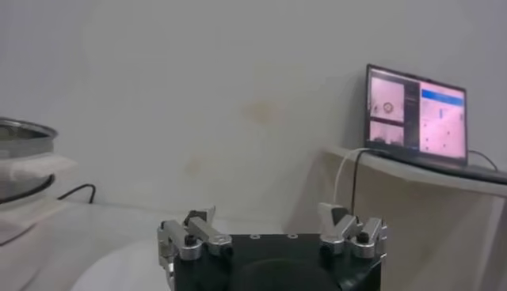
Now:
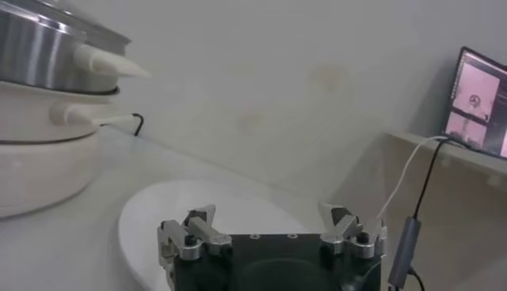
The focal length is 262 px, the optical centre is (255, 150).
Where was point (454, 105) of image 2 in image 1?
[372, 115]
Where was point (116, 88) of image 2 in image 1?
[50, 178]
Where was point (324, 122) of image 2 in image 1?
[266, 152]
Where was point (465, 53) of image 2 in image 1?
[370, 69]
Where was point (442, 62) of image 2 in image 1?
[355, 79]
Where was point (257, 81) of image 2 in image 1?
[196, 128]
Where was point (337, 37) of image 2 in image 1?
[260, 76]
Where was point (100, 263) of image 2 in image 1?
out of view
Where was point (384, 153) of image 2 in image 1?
[326, 168]
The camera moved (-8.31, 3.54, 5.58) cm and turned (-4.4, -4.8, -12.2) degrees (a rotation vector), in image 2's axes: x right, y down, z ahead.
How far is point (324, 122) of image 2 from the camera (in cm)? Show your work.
In image 1: (266, 152)
Lens distortion: small
With the camera's turn undone = (266, 152) rotated by (4.4, 4.8, 12.2) degrees = (289, 137)
Shift in x = 289 - 324 = -35 px
Pixels from centre = 289 - 255 = 34 px
Depth = (focal length * move right - pixels from centre * move ahead) / shift = (262 * (-8.31) - 34 * 5.58) / (-35) = (-2177.22 - 189.72) / (-35) = -2366.94 / (-35) = 67.6 cm
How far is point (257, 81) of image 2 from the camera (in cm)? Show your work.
In image 1: (196, 128)
Lens distortion: small
With the camera's turn undone = (196, 128) rotated by (4.4, 4.8, 12.2) degrees = (226, 99)
Shift in x = 226 - 257 = -31 px
Pixels from centre = 226 - 255 = -29 px
Depth = (focal length * move right - pixels from centre * move ahead) / shift = (262 * (-8.31) - (-29) * 5.58) / (-31) = (-2177.22 - (-161.82)) / (-31) = -2015.4 / (-31) = 65.0 cm
